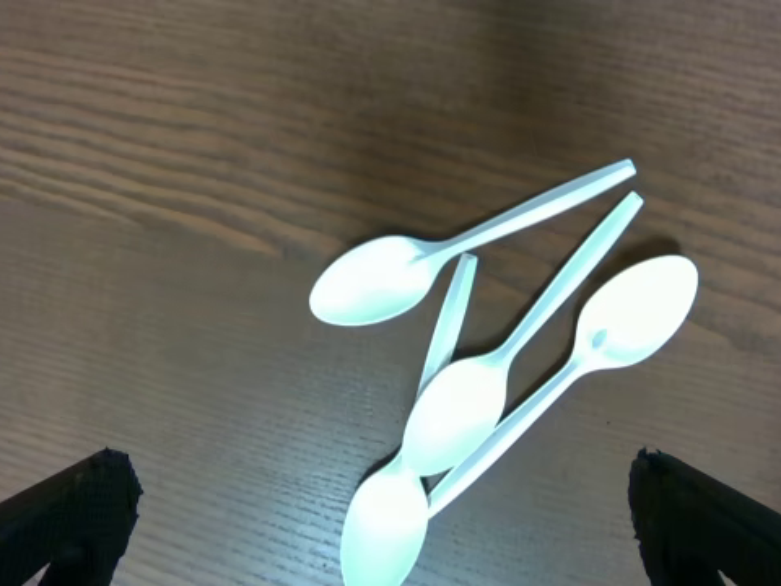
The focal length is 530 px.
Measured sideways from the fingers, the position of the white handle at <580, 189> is 99 mm right.
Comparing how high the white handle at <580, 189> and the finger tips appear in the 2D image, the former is higher.
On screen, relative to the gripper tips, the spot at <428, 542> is lower.
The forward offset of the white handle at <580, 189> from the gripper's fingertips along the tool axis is 179 mm.
